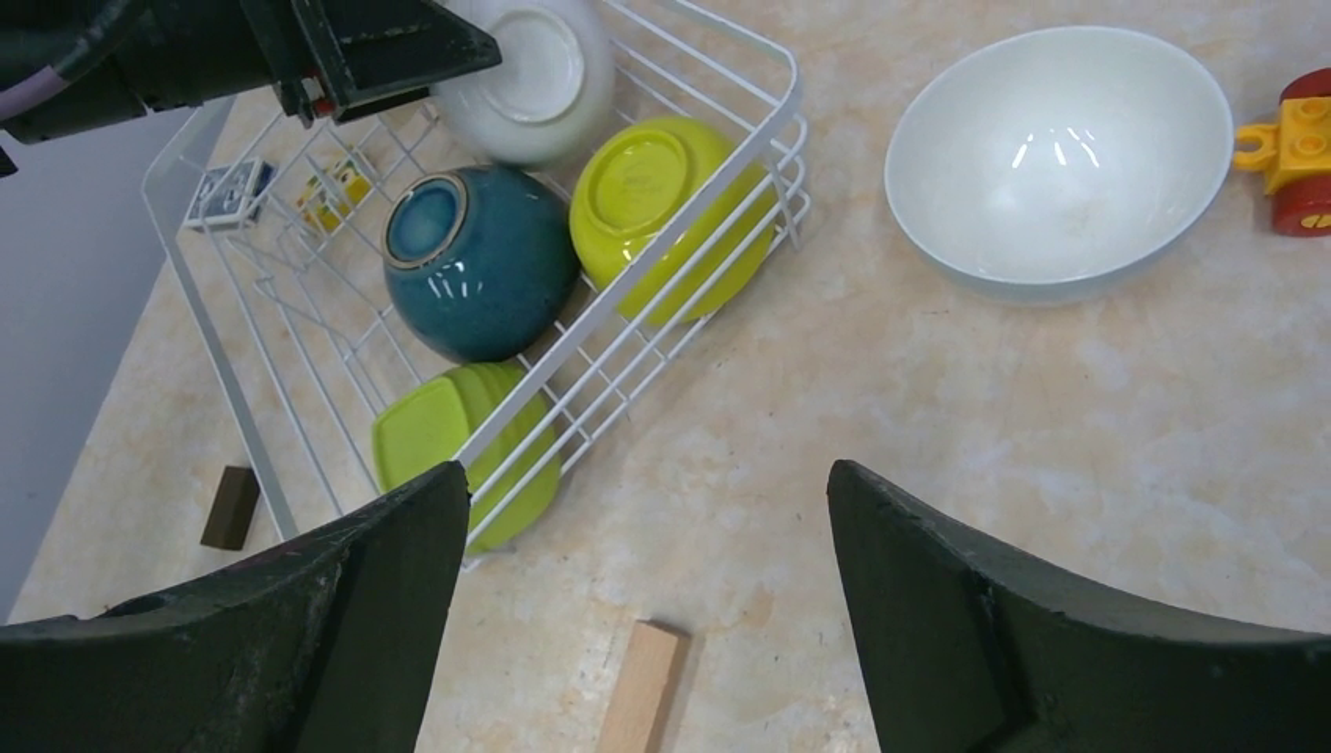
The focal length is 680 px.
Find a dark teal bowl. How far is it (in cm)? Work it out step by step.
Location: (482, 267)
Opposite edges: (458, 170), (502, 360)
Apparent size = √((502 − 458)² + (360 − 170)²) = 195 px
True size ≈ 10.6 cm
Depth = focal length × true size ÷ apparent size = 680 × 10.6 ÷ 195 = 37.0 cm
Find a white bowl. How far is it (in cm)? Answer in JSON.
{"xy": [1060, 149], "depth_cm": 29.8}
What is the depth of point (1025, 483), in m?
0.29
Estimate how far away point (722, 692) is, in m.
0.32
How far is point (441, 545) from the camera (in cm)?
12.8
